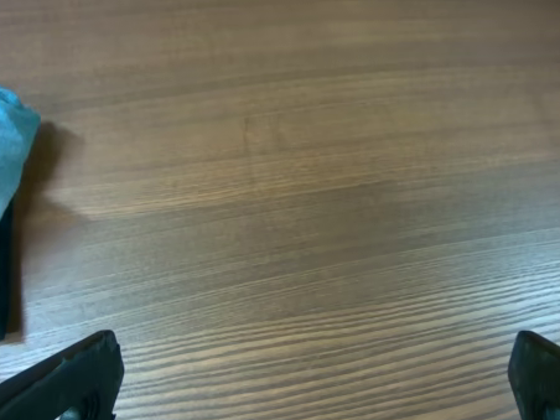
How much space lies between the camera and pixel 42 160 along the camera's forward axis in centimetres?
41.2

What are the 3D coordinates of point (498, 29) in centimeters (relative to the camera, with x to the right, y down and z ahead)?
(30.8, -25.5, 53.5)

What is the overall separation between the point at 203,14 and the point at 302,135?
0.217 m

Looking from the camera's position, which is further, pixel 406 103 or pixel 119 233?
pixel 406 103

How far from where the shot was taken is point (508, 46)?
1.709 ft

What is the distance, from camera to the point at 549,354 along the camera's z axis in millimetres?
75

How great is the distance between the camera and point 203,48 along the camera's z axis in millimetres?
488

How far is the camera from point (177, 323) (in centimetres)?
34.7

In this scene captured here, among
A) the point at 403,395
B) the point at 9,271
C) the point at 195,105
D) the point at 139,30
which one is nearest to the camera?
the point at 403,395

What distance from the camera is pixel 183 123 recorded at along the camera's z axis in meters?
0.439

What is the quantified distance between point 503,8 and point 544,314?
0.449 metres

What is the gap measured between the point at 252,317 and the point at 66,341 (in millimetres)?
148

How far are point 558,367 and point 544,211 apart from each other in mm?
411

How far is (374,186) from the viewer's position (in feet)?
1.358

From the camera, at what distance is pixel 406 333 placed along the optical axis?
34.8cm

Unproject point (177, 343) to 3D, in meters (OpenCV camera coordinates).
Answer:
(-0.083, 0.110, 0.340)

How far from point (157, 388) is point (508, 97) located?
1.644 ft

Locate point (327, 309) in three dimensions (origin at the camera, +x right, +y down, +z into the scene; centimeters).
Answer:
(4.3, 8.8, 35.7)

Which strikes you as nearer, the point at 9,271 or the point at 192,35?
the point at 9,271

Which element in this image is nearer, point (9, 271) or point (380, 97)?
point (9, 271)

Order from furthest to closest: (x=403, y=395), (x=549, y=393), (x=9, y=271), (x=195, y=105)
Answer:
(x=195, y=105), (x=9, y=271), (x=403, y=395), (x=549, y=393)

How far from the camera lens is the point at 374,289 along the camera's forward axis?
366 millimetres

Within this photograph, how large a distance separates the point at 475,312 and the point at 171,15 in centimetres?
48.5
